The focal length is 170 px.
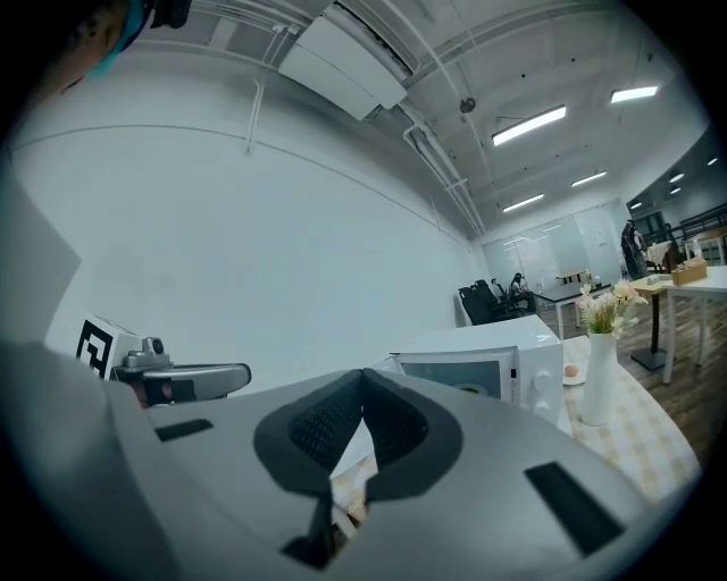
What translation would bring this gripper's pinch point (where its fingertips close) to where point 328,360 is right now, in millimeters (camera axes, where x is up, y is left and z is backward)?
(-259, 143, -594)

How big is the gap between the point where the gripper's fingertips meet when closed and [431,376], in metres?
0.451

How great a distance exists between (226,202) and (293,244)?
0.332 meters

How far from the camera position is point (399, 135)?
6.186 feet

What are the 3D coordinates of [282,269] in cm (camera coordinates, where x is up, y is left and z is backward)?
(7.7, 32.9, -65.3)

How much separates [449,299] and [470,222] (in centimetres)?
286.0

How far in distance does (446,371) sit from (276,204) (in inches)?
36.14

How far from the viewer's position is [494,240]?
13.663ft

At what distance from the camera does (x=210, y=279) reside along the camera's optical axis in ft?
1.497

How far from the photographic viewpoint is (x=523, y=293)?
335.4cm

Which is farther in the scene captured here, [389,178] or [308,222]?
[389,178]

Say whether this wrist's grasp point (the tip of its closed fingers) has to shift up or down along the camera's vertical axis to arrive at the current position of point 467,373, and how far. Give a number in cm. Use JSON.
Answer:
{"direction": "down", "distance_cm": 17.1}

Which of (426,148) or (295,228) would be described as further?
(426,148)

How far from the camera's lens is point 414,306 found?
1.307 meters

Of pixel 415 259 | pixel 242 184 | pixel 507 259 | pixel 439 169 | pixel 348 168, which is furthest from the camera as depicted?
pixel 507 259

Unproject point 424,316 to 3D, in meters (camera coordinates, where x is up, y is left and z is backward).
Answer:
(-0.235, -0.515, -1.391)

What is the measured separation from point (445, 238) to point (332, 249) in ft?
7.487

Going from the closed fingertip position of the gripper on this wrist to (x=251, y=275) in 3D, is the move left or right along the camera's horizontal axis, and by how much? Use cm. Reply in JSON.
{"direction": "left", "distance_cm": 40.3}

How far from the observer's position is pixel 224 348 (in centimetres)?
44.3

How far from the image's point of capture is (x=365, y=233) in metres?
1.095

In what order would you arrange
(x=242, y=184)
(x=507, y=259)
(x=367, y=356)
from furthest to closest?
(x=507, y=259)
(x=367, y=356)
(x=242, y=184)

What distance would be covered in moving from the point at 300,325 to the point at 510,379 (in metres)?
0.693

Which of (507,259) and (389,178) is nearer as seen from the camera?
(389,178)

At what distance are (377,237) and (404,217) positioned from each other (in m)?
0.639

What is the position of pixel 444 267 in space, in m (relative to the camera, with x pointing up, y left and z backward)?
(0.277, -1.062, -2.102)

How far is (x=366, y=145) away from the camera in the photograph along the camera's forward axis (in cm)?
150.5

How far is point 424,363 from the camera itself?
45.4 cm
